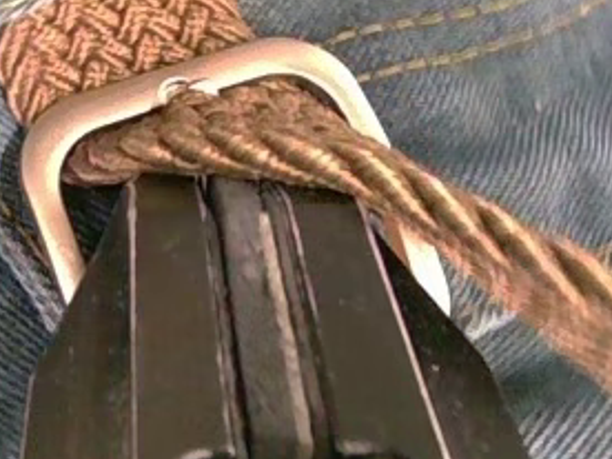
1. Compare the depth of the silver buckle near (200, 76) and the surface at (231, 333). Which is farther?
silver buckle near (200, 76)
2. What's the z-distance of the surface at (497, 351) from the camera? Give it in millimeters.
101
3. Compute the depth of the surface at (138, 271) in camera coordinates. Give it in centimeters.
6.7
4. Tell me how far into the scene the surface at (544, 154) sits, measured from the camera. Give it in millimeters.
109
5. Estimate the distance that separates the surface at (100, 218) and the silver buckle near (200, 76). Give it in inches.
0.7
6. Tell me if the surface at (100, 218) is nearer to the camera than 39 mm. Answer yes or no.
No
